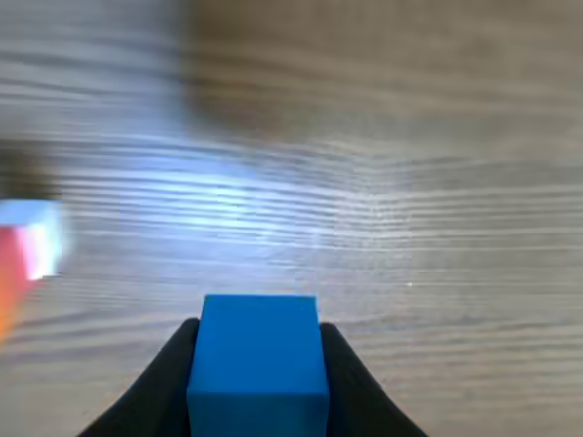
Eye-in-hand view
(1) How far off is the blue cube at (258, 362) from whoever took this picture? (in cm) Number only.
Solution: 7.5
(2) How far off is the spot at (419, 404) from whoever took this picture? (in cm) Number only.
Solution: 25.8
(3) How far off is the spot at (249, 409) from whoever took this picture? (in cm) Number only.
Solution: 7.1
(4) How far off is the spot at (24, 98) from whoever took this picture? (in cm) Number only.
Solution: 15.5
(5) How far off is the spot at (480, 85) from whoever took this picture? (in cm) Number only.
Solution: 17.7
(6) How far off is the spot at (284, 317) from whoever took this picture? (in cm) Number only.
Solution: 8.5
